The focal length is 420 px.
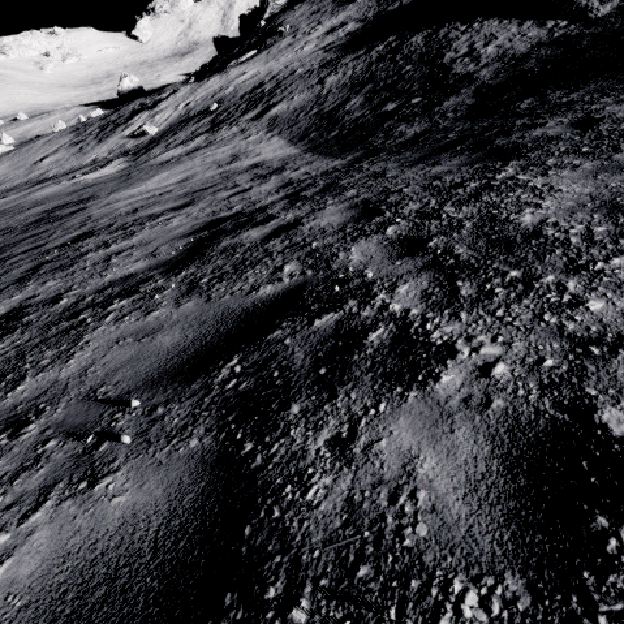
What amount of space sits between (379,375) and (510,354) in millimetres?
568

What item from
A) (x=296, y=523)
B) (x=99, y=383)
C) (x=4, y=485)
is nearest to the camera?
(x=296, y=523)

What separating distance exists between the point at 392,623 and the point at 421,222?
3.29 meters

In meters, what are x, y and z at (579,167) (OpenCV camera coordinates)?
(2.49, -1.33, 4.03)

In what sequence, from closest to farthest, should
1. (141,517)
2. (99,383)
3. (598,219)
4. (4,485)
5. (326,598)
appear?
(326,598), (141,517), (4,485), (99,383), (598,219)

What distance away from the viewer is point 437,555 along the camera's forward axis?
1109mm

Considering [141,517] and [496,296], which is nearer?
[141,517]

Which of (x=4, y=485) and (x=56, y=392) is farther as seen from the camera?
(x=56, y=392)

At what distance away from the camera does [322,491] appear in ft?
4.61

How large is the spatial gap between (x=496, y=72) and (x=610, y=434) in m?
13.9

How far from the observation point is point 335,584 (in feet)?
3.63

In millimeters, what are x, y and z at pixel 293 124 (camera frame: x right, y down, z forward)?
(-700, -7046, 16391)

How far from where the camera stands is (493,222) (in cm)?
333

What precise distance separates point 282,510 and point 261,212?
18.0 feet

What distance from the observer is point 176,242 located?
5.90m

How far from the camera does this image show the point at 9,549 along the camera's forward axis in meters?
1.52

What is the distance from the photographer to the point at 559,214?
312cm

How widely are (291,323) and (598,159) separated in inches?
138

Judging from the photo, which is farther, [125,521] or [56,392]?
[56,392]

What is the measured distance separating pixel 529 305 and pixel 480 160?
13.1 ft

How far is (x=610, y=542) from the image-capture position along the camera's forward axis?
1.03 metres

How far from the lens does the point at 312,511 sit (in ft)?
4.40

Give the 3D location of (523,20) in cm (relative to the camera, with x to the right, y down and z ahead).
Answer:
(768, -1056, 1613)
